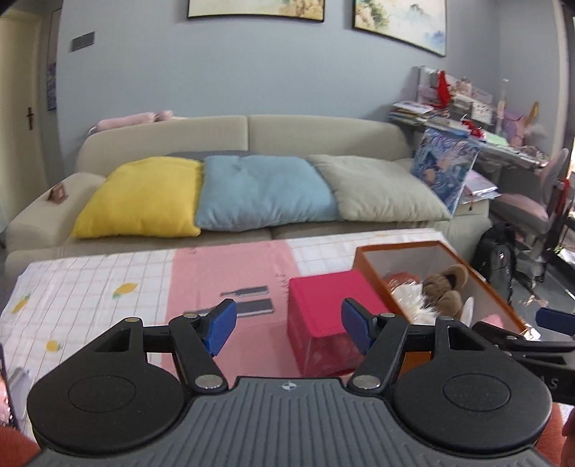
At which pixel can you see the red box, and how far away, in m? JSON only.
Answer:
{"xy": [331, 305], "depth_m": 0.353}

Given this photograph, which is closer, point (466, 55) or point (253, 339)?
point (253, 339)

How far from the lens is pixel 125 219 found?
0.654 meters

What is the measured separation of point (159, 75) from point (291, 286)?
4.832 feet

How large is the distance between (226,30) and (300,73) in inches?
20.14

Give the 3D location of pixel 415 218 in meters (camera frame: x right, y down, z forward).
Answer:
(0.425, -0.072, 0.828)

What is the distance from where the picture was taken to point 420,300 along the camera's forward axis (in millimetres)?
388

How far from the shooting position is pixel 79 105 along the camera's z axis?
109.8 cm

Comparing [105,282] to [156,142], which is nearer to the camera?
[105,282]

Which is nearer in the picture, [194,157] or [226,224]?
[226,224]

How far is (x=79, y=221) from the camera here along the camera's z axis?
644mm

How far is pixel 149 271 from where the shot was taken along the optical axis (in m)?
0.573

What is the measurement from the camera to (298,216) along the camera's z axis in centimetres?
77.0

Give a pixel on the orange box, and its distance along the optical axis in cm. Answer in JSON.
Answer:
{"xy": [496, 297], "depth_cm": 36.7}

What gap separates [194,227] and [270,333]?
1.268 ft

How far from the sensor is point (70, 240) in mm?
673

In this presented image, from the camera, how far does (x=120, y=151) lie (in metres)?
1.159

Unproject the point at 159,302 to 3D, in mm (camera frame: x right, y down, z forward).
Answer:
(-267, 127, 493)

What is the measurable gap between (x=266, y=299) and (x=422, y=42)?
77.67 inches
